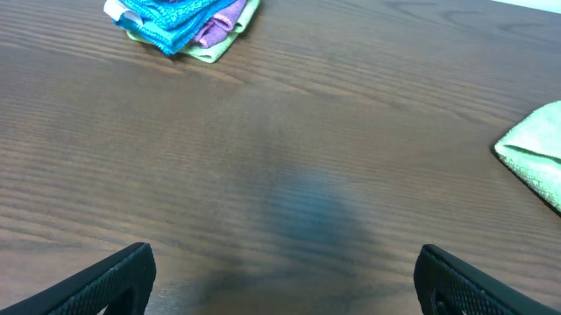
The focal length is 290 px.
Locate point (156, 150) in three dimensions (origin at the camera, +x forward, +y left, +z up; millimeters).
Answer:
(233, 104, 7)

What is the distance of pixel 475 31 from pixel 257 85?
1.262ft

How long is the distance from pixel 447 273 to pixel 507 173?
0.269 metres

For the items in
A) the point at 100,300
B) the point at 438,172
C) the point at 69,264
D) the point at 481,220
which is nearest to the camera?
the point at 100,300

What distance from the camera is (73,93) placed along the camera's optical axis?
0.253 metres

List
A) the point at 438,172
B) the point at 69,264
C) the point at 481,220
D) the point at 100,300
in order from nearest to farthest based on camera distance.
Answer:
the point at 100,300 < the point at 69,264 < the point at 481,220 < the point at 438,172

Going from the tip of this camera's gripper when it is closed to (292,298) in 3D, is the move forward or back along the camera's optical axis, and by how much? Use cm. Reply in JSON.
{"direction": "forward", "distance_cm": 8.9}

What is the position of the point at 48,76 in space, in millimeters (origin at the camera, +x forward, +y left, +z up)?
(260, 216, 76)

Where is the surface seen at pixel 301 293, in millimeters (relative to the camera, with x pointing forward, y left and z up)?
(187, -13, -90)

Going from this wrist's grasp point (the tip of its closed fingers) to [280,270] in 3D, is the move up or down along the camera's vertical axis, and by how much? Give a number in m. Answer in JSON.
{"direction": "down", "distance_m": 0.043}

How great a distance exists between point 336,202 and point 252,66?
17.6cm

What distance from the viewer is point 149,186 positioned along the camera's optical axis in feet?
0.701

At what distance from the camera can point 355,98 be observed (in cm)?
30.7

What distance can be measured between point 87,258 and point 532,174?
37.1 centimetres

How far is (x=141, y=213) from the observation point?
201 mm

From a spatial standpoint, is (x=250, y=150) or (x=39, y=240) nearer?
(x=39, y=240)

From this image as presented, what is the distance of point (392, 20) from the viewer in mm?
422

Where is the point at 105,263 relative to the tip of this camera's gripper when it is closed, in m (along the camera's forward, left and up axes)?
(-0.020, 0.046, 0.006)

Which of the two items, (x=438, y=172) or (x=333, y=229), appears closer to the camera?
(x=333, y=229)

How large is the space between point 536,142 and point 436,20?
264mm

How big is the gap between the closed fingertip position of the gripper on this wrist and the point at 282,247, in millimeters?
112

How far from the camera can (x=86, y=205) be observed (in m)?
0.199

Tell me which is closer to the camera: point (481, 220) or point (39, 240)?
point (39, 240)

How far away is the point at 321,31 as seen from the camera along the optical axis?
0.374m

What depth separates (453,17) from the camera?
46.0 centimetres

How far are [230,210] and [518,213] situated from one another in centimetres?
25.4

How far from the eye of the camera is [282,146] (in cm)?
25.5
